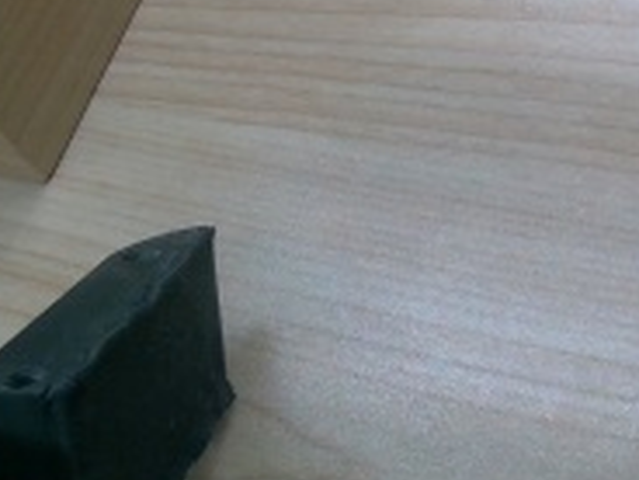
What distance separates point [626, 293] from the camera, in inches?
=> 4.0 inches
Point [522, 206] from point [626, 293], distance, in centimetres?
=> 2.0 centimetres
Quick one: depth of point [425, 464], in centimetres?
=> 9.6 centimetres
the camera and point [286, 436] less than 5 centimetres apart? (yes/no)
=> No
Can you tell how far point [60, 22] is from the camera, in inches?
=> 4.9 inches
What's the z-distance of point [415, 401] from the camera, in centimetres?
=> 10.0 centimetres
